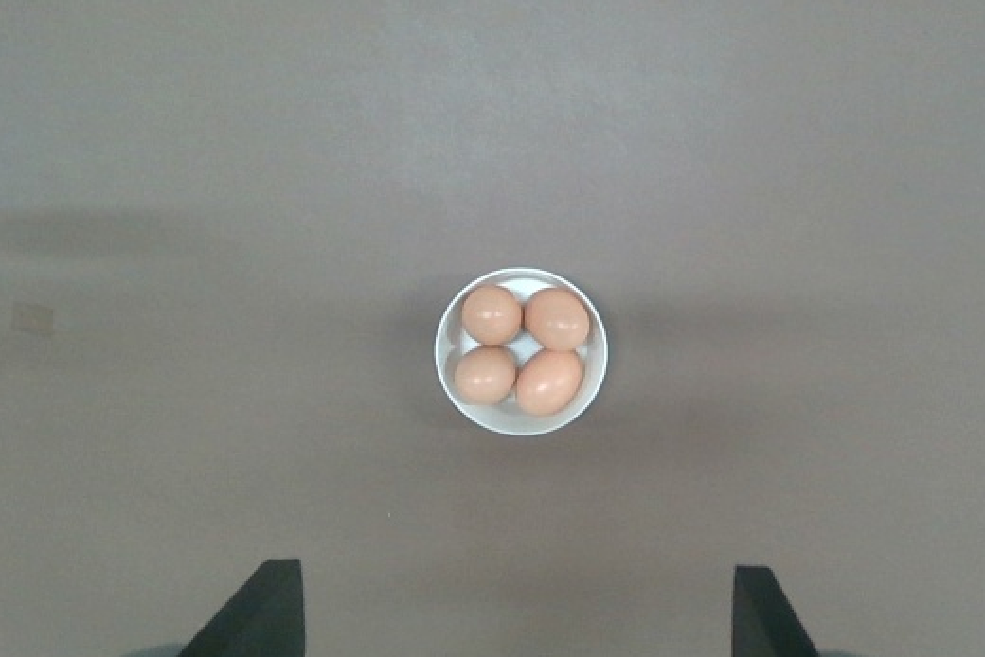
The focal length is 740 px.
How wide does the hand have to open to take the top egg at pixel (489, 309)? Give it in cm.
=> About 4.1cm.
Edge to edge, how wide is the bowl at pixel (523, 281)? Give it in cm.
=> About 12.1cm.
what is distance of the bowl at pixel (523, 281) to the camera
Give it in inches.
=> About 21.0in.
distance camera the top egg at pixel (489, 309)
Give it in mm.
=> About 499mm.
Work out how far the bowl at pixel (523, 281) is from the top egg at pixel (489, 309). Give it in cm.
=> About 4.5cm.
